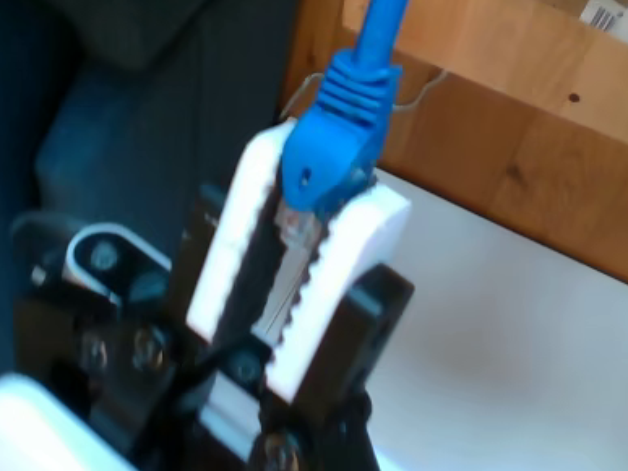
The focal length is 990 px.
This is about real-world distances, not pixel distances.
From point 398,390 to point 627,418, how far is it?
429 mm

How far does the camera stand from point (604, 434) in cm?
185.1

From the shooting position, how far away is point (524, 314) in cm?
201.5

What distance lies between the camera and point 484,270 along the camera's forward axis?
207.2 cm

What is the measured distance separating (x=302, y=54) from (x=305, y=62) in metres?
0.020

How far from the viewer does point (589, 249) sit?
7.065 ft

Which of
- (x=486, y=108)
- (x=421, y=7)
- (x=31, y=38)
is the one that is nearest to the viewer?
(x=421, y=7)

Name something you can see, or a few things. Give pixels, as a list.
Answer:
- bright blue plug boot (338, 120)

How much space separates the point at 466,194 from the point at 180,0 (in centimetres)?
116.9

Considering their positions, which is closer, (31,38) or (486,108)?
(31,38)

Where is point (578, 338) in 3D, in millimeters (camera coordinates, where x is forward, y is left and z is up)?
(1991, -524, -204)

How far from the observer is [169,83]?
130.1 cm

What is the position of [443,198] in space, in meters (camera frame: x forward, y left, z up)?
(2.208, -0.289, 0.082)

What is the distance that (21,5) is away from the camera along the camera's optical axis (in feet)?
3.585

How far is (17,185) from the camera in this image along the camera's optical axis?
1127 mm

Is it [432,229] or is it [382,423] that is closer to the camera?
[382,423]

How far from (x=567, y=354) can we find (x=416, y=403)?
0.340 meters

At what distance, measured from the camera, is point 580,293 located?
2.069m
